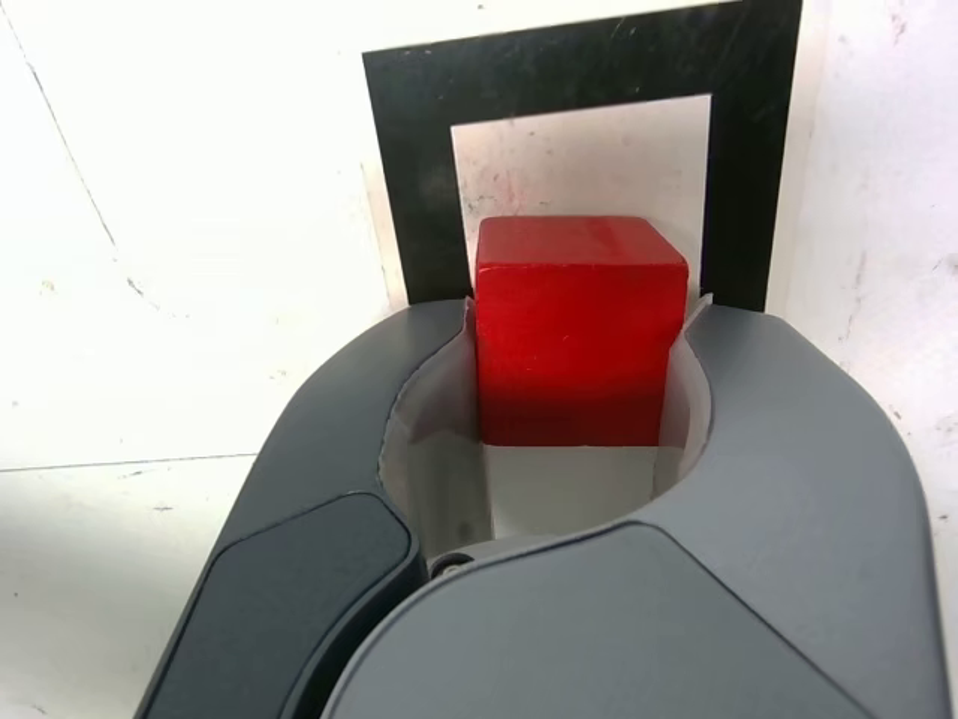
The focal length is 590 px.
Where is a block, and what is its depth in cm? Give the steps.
Location: (580, 295)
Edges: (476, 331), (678, 331)
Size in the image = 678 - 476 = 202 px
Actual size ≈ 3.9 cm
Depth = focal length × actual size / size in the image = 590 × 3.9 / 202 = 11.4 cm
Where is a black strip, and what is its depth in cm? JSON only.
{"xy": [729, 51], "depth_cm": 13.0}
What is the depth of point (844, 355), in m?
0.166
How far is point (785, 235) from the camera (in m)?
0.150
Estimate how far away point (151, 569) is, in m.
0.221
